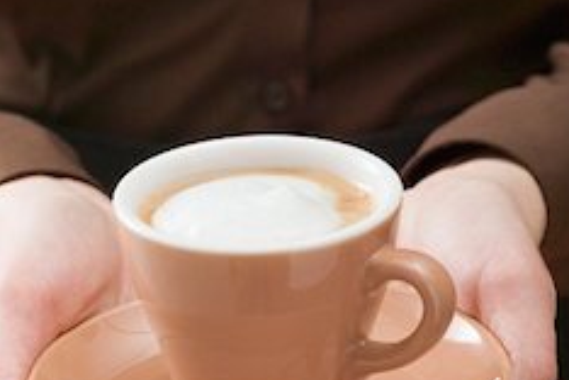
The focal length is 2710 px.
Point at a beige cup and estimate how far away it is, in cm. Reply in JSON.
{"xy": [275, 300], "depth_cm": 79.8}
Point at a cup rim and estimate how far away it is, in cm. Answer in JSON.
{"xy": [258, 149], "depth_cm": 85.6}
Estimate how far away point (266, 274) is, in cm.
79.1
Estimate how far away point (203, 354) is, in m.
0.82
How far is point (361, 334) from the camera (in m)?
0.83
